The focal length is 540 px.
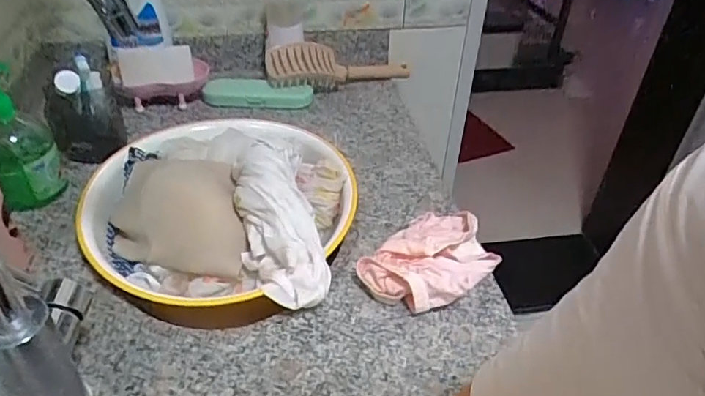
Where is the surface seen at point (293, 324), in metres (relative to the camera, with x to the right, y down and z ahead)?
(-0.056, 0.119, 0.506)

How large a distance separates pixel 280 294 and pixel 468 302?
18.5cm

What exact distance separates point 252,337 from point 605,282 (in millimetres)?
338

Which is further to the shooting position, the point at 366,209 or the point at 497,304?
the point at 366,209

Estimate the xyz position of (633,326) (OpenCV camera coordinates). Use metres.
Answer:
(0.115, 0.052, 0.224)

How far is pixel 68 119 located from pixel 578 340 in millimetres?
622

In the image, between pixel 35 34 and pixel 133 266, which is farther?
pixel 35 34

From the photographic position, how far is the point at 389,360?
479 millimetres

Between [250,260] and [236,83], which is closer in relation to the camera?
[250,260]

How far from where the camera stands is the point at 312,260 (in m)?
0.524

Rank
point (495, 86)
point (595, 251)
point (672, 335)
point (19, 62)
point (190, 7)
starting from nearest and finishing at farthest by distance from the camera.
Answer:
1. point (672, 335)
2. point (19, 62)
3. point (190, 7)
4. point (595, 251)
5. point (495, 86)

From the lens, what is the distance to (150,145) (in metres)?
0.664

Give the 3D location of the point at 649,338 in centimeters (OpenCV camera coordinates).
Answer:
(11.9, 5.6, 21.8)

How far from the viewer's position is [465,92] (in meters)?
1.057

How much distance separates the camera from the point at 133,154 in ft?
2.122

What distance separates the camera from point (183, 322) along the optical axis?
51.6 cm

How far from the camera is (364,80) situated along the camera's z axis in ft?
2.830

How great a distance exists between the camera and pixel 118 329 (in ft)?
1.610

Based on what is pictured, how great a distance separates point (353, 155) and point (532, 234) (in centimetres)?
223.2

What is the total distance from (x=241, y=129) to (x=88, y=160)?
20.4 centimetres

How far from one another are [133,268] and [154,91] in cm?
31.0

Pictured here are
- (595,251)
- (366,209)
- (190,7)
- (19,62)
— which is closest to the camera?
(366,209)

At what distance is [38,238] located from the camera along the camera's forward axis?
575 millimetres
